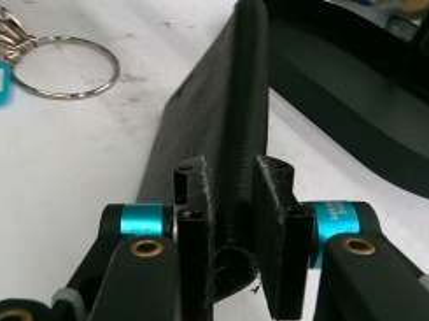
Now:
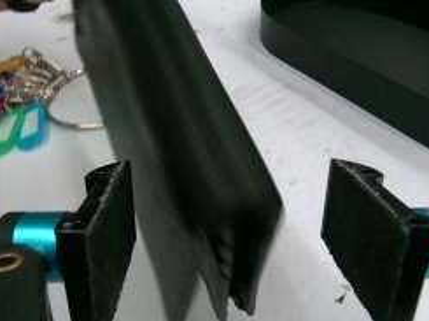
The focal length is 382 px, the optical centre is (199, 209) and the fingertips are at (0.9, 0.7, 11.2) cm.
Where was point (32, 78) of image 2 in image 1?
out of view
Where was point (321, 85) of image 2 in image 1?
[280, 96]
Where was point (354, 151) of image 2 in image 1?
[304, 159]
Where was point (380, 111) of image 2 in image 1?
[326, 126]
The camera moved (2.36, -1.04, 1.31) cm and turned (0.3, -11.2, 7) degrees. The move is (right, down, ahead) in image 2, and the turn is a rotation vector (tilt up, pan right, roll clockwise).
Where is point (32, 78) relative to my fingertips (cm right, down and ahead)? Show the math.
In image 1: out of view, so can't triangulate
Estimated depth ≈ 30.9 cm
Right of the camera = (x − centre x) × depth / focal length = (32 − 199) × 30.9 / 382 = -13.5 cm
Down from the camera = (y − centre y) × depth / focal length = (78 − 209) × 30.9 / 382 = -10.6 cm
From the fingertips = (right, down, depth) − fingertips = (-13.5, -10.6, 30.9) − (0.9, 0.7, 11.2) = (-14.4, -11.3, 19.7) cm
Between the fingers? no
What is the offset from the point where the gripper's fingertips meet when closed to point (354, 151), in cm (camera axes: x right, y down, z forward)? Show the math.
In image 1: (304, 159)
Lens distortion: small
Corrected for the turn = (304, 159) rotated by (-0.3, 11.2, -7) degrees = (382, 139)
Disparity in x = 382 − 354 = 28 px
Pixels from centre = 382 − 199 = 183 px
Depth = (focal length × move right − pixels from centre × move ahead) / disparity = (382 × 2.36 − 183 × 1.31) / 28 = (901.52 − 239.73) / 28 = 661.79 / 28 = 23.6 cm
Right of the camera = (x − centre x) × depth / focal length = (354 − 199) × 23.6 / 382 = 9.6 cm
Down from the camera = (y − centre y) × depth / focal length = (151 − 209) × 23.6 / 382 = -3.6 cm
From the fingertips = (right, down, depth) − fingertips = (9.6, -3.6, 23.6) − (0.9, 0.7, 11.2) = (8.7, -4.3, 12.4) cm
Between the fingers? no
